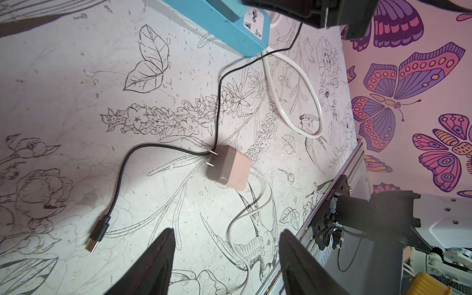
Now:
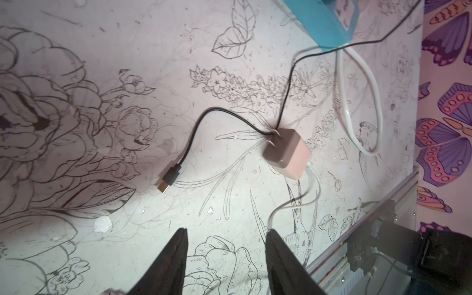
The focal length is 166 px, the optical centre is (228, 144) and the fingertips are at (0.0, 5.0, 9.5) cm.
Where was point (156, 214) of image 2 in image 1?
[91, 274]
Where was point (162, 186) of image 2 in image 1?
[90, 245]
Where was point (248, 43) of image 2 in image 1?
[166, 73]
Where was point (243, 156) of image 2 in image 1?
[185, 182]
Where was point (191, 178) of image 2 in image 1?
[127, 223]
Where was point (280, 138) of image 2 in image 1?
[217, 155]
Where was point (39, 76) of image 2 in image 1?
out of view
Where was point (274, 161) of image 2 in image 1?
[216, 179]
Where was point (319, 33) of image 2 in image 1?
[238, 46]
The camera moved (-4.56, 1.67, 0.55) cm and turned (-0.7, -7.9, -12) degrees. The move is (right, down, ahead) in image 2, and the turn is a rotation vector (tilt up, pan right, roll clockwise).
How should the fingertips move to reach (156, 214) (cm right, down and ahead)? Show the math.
In image 1: (91, 274)
Lens distortion: small
Without the rotation = (91, 274) rotated by (0.7, 7.9, 12) degrees = (106, 232)
Shift in x = 106 - 156 = -50 px
Pixels from centre = 106 - 228 = -122 px
Depth = (focal length · move right - pixels from centre · move ahead) / shift = (166 · (-4.56) - (-122) · 0.55) / (-50) = (-756.96 - (-67.1)) / (-50) = -689.86 / (-50) = 13.8 cm
Right of the camera ≈ -6.0 cm
Down from the camera ≈ 5.4 cm
From the fingertips = (right, down, depth) - fingertips = (-6.0, 5.4, 13.8) - (0.0, 5.0, 9.5) = (-6.0, 0.4, 4.3) cm
Between the fingers? no
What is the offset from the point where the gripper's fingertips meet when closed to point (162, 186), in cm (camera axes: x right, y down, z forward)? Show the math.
In image 1: (90, 245)
Lens distortion: small
Without the rotation = (90, 245) rotated by (0.7, 7.9, 12) degrees = (110, 207)
Shift in x = 110 - 162 = -52 px
Pixels from centre = 110 - 228 = -118 px
Depth = (focal length · move right - pixels from centre · move ahead) / shift = (166 · (-4.56) - (-118) · 0.55) / (-52) = (-756.96 - (-64.9)) / (-52) = -692.06 / (-52) = 13.3 cm
Right of the camera ≈ -5.3 cm
Down from the camera ≈ 3.2 cm
From the fingertips = (right, down, depth) - fingertips = (-5.3, 3.2, 13.3) - (0.0, 5.0, 9.5) = (-5.3, -1.8, 3.8) cm
Between the fingers? no
